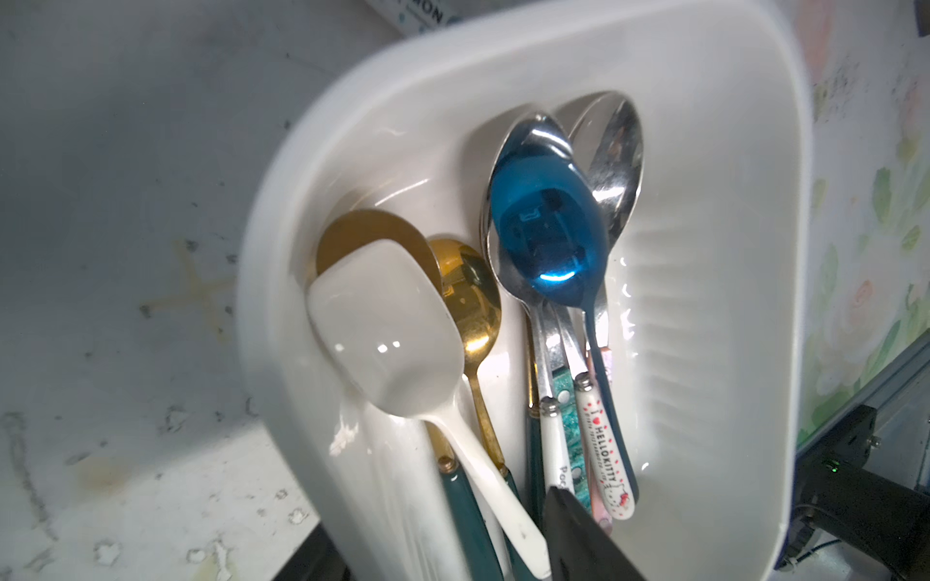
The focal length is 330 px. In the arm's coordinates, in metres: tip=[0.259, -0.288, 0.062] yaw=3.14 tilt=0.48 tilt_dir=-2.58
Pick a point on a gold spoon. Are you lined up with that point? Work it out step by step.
Gold spoon: at (471, 296)
Where the gripper would land: (428, 432)
Error right in the image ≈ 0.019 m
Error up in the image ≈ 0.045 m
Image right, in the arm's axes = (cos(yaw), sin(yaw)) = (cos(3.14), sin(3.14)) = (-1.000, 0.002)
Image up, in the arm's axes = (-sin(yaw), cos(yaw)) = (-0.002, -1.000)
Move = error right * image right + error up * image up = 0.019 * (-1.000, 0.002) + 0.045 * (-0.002, -1.000) = (-0.019, -0.045) m
Target = tip + move = (0.259, -0.288) + (-0.019, -0.045) = (0.240, -0.333) m
Distance to move = sqrt((-0.019)^2 + (-0.045)^2) = 0.049 m
Lined up (within 0.02 m)? 0.049 >= 0.02, so no
